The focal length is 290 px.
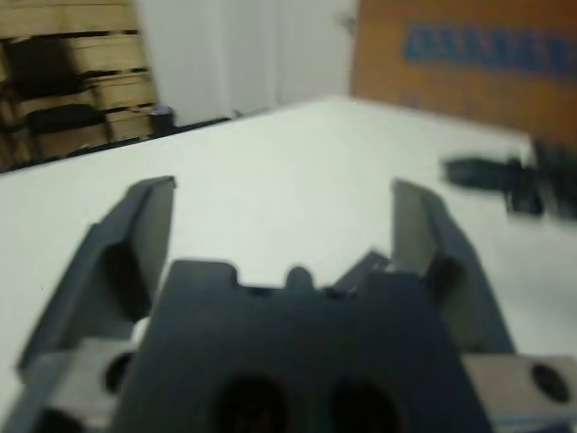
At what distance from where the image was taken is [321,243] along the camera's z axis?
361 mm

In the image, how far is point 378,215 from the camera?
0.40 metres

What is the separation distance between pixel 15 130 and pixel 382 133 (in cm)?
225.9

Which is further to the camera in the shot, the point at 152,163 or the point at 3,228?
the point at 152,163

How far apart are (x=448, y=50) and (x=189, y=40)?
6.712 feet

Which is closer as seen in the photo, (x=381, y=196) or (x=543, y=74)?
(x=381, y=196)

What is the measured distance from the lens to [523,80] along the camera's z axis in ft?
2.10

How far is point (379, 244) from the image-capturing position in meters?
0.35

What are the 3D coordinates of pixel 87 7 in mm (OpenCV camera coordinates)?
(-1349, -1408, 1845)

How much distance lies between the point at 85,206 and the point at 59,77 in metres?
2.03

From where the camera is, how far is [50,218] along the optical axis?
1.368 ft

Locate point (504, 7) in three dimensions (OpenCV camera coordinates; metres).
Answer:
(0.471, -0.455, 0.618)

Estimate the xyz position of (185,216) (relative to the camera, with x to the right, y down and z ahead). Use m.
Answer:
(-0.149, -0.001, 0.414)

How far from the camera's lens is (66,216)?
0.42 meters

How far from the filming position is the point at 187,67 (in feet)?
7.42

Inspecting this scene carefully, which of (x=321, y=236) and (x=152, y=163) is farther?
(x=152, y=163)

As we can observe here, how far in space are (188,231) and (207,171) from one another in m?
0.17

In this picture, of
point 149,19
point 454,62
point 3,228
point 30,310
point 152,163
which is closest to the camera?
point 30,310

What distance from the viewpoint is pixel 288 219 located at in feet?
1.31

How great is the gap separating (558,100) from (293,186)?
23.98 inches

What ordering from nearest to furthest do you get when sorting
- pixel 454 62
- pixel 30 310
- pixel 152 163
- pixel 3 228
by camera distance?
pixel 30 310, pixel 3 228, pixel 152 163, pixel 454 62

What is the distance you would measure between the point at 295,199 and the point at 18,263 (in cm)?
36.9

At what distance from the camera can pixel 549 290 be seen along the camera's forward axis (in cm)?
27.0
